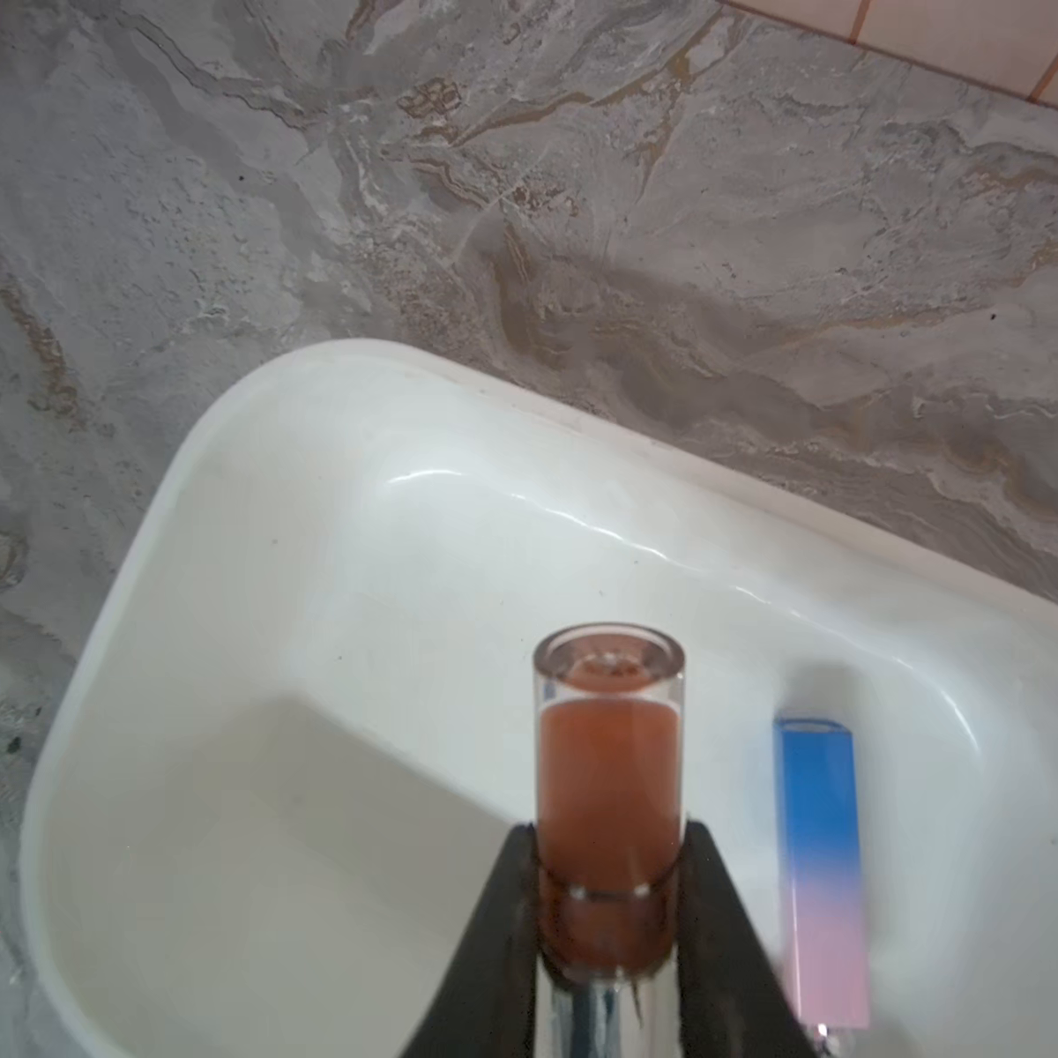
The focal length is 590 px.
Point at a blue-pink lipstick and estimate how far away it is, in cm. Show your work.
Location: (821, 843)
Opposite edges: (782, 886), (862, 883)
Size in pixels = √((862 − 782)² + (886 − 883)²) = 80 px
Physical size ≈ 2.1 cm
Depth = focal length × physical size ÷ size in pixels = 590 × 2.1 ÷ 80 = 15.5 cm
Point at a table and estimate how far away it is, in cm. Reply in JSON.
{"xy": [808, 273], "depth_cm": 20.5}
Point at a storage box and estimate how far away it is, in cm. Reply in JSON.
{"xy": [276, 826], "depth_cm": 19.3}
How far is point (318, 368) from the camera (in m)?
0.146
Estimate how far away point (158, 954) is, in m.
0.147
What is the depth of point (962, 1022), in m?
0.170
